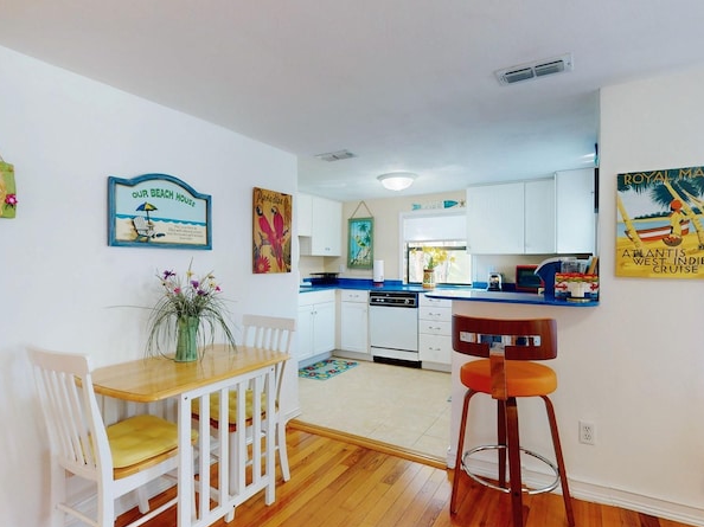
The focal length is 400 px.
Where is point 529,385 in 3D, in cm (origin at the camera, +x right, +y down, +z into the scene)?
(79, 54, 179)

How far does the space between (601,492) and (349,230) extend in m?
4.28

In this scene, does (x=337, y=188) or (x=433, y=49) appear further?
(x=337, y=188)

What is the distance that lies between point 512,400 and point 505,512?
742mm

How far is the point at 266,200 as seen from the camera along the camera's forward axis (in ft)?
9.98

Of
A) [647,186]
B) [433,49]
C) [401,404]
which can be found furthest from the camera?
[401,404]

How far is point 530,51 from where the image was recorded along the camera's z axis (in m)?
1.75

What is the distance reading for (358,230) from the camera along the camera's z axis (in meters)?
5.75

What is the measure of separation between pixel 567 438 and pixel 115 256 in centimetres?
264

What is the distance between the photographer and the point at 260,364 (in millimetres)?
2089

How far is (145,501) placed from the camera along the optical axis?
205 centimetres

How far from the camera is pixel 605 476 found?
85.2 inches

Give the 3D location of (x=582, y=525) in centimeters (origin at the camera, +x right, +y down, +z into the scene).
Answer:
(112, 128, 197)

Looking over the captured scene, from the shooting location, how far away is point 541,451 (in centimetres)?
232

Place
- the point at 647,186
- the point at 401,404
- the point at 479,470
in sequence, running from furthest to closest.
the point at 401,404 > the point at 479,470 > the point at 647,186

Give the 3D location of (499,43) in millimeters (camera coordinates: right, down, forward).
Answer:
(611, -914, 1681)

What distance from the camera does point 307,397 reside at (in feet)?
12.4

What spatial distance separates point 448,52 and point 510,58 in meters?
0.30

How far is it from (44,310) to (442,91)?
221cm

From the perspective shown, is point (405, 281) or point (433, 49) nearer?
point (433, 49)

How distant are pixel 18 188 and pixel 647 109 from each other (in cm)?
301

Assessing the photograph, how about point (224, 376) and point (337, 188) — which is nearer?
point (224, 376)

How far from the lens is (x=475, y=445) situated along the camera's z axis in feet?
8.20
